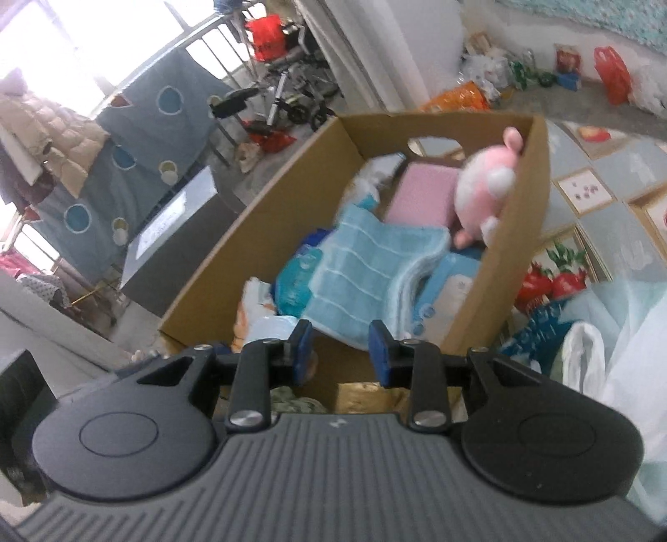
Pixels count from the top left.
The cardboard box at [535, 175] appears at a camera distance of 227 mm.
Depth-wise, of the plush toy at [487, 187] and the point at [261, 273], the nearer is the plush toy at [487, 187].
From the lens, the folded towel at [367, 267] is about 346 mm away.
